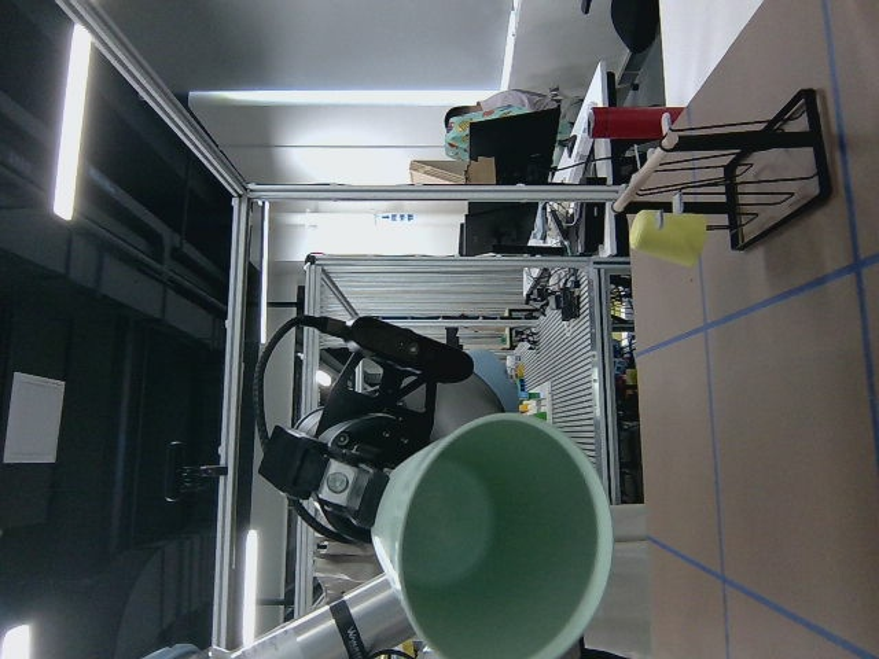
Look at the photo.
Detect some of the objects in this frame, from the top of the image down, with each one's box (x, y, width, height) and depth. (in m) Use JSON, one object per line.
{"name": "black wire rack", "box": [624, 89, 207, 161], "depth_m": 0.853}
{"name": "red cylinder", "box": [589, 107, 95, 33], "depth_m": 1.348}
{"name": "yellow sponge", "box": [629, 210, 78, 56], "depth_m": 0.850}

